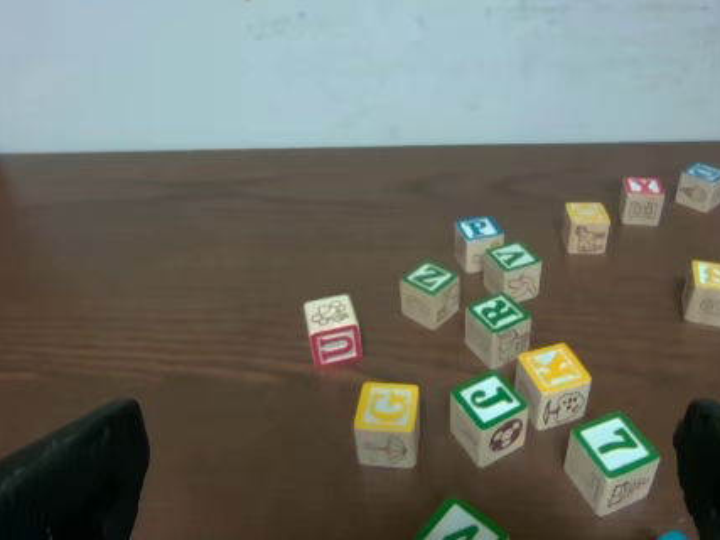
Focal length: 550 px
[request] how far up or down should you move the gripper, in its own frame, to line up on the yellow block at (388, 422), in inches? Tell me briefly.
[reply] Move 5.1 in down.
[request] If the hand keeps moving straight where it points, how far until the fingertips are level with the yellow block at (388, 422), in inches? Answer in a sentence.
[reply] The approach depth from the fingertips to the yellow block at (388, 422) is about 5.2 in.
